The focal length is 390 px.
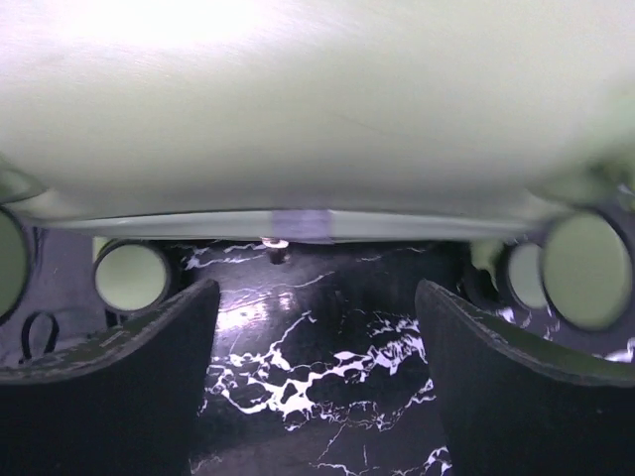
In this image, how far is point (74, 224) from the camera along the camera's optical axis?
7.52 inches

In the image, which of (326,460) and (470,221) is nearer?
(470,221)

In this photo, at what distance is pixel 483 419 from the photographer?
0.09 meters

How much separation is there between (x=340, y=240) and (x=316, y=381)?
0.15 metres

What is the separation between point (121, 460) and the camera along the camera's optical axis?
0.247 feet

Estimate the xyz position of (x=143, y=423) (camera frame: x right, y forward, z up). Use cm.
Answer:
(-3.8, 8.2, -3.9)

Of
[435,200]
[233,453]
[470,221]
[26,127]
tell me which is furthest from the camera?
[233,453]

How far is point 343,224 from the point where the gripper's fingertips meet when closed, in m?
0.06

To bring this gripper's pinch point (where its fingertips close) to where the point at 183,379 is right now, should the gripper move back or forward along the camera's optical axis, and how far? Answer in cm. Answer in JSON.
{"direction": "back", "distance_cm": 4.4}

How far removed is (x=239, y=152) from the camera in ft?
0.46

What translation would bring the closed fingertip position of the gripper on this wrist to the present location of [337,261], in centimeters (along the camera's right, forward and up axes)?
(1.6, 18.4, 0.3)

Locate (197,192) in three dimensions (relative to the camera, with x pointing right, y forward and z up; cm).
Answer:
(-5.1, 16.2, 2.1)

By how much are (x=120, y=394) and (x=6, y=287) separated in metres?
0.33

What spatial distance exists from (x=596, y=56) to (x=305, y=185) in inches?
4.20

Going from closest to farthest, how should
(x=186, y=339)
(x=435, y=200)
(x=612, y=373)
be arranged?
1. (x=612, y=373)
2. (x=186, y=339)
3. (x=435, y=200)

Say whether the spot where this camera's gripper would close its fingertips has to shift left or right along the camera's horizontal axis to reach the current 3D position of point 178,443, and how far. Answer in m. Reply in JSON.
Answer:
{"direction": "left", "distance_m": 0.036}

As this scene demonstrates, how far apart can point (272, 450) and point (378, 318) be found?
5.37 inches

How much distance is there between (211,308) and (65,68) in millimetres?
88

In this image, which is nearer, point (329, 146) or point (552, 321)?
point (329, 146)

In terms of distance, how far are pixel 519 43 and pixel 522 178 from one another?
52mm

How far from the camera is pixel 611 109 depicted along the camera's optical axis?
128mm

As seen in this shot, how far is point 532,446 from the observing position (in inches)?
2.64

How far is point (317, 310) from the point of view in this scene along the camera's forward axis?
327mm

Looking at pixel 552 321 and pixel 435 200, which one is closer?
pixel 435 200

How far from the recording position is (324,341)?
12.75 inches

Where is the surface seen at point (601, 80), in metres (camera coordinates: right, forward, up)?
(0.091, 0.124, 0.052)

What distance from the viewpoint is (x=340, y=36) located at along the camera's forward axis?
0.383 feet
